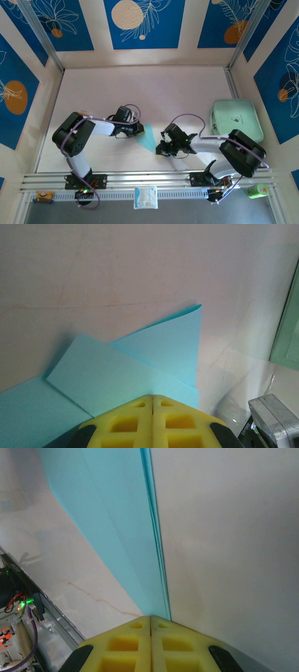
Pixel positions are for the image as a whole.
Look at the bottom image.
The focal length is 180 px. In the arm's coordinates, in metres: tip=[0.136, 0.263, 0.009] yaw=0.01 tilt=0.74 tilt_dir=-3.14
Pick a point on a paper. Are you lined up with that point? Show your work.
Paper: pixel (112, 517)
Where the gripper would land if lowered vertically: (153, 623)
Offset right in the picture ≈ -0.026 m
Offset up in the picture ≈ 0.051 m
Picture right, in the arm's axes = (cos(yaw), sin(yaw)) = (cos(0.01), sin(0.01)) = (1.000, 0.010)
Picture up, in the arm's axes = (-sin(yaw), cos(yaw)) = (-0.010, 1.000)
Move = offset right × picture right + offset up × picture up = -0.026 × (1.000, 0.010) + 0.051 × (-0.010, 1.000) = (-0.027, 0.051) m
New position = tip + move = (0.136, 0.263) + (-0.027, 0.051) = (0.109, 0.314) m
Length of the move = √((-0.027)² + 0.051²) = 0.058 m
Lined up (within 0.02 m)? 0.058 ≥ 0.02, so no
